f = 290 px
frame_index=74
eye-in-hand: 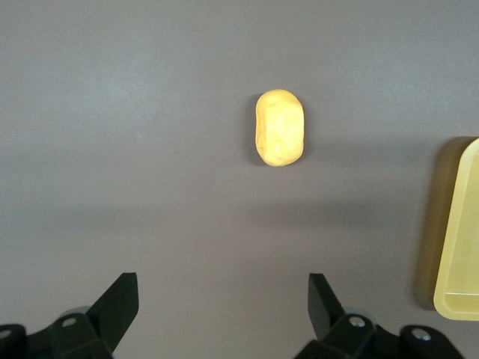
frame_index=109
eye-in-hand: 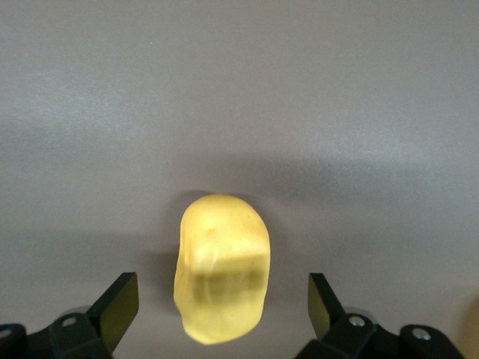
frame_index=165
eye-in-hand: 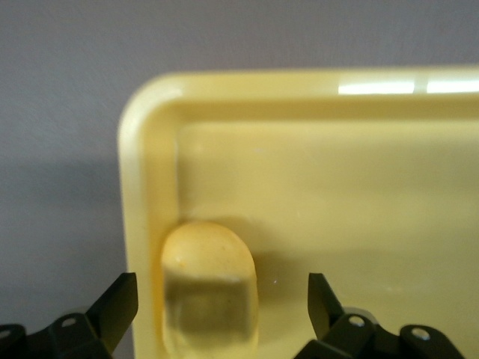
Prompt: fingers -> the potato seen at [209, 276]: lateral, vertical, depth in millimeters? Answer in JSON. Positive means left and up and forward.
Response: {"left_mm": 8, "up_mm": 7, "forward_mm": 3}

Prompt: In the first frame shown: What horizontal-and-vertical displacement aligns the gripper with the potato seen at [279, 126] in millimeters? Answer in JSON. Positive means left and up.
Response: {"left_mm": -53, "up_mm": 111}

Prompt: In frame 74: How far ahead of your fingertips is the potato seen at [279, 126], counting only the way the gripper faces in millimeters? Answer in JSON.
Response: {"answer_mm": 177}

